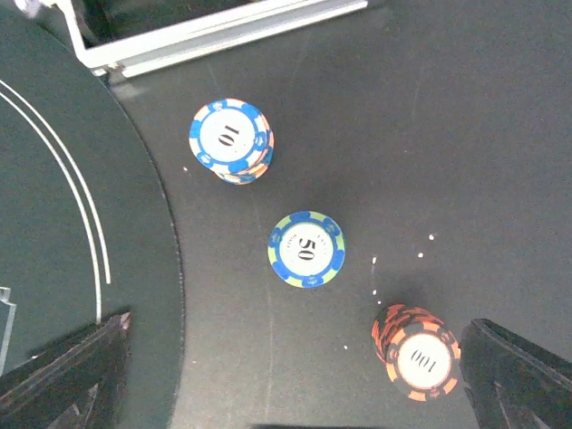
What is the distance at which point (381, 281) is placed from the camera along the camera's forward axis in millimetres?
227

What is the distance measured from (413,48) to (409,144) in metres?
0.07

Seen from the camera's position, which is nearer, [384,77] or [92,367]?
[92,367]

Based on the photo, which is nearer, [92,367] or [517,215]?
[92,367]

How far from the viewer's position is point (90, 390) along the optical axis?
8.1 centimetres

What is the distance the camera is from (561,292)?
229 mm

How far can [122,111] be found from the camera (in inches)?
9.26

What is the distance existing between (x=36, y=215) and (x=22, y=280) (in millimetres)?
41

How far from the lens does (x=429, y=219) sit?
233 millimetres

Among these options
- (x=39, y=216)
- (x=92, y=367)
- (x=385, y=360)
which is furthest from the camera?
(x=39, y=216)

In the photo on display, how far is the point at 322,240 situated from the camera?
18.5 cm

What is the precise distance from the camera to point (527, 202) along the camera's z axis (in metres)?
0.24

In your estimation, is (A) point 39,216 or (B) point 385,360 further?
(A) point 39,216

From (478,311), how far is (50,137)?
302mm

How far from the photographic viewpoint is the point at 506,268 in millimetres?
230

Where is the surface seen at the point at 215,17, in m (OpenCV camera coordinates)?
(-0.043, -0.119, 0.212)

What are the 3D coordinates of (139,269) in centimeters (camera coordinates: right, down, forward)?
(-9.3, 3.5, 22.3)

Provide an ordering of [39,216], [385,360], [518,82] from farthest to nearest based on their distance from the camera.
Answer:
1. [518,82]
2. [39,216]
3. [385,360]

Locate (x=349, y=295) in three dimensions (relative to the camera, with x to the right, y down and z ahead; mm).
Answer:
(40, 52, 226)

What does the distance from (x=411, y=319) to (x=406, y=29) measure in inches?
7.74

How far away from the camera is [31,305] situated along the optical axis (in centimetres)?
21.9

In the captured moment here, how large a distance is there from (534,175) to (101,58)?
288 mm

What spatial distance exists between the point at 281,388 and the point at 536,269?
182 millimetres
